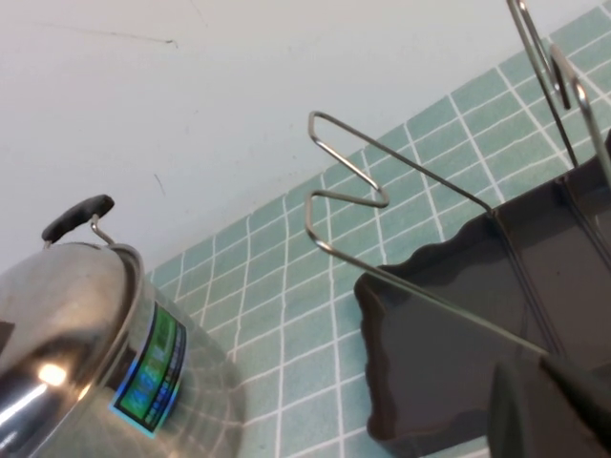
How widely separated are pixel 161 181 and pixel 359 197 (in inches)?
8.79

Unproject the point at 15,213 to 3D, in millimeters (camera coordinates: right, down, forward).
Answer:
(-315, -31, 641)

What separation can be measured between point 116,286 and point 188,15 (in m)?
0.28

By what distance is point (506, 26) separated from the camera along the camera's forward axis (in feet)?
1.75

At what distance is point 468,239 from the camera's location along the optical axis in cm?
40.1

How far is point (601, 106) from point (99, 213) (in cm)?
39.4

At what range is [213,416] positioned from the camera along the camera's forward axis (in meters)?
0.38

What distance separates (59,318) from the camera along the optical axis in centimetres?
32.9

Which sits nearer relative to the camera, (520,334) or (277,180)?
(520,334)

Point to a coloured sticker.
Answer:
(153, 373)

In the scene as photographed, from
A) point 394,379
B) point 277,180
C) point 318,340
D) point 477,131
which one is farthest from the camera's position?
point 277,180

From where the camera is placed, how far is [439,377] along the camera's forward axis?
1.147ft

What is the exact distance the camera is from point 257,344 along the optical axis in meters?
0.47

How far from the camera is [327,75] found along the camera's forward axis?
21.78 inches

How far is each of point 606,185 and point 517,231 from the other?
0.199 feet

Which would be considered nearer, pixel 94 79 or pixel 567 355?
pixel 567 355

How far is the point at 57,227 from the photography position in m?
0.48

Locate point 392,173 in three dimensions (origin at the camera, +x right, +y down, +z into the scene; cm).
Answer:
(8.2, -6.3, 53.2)
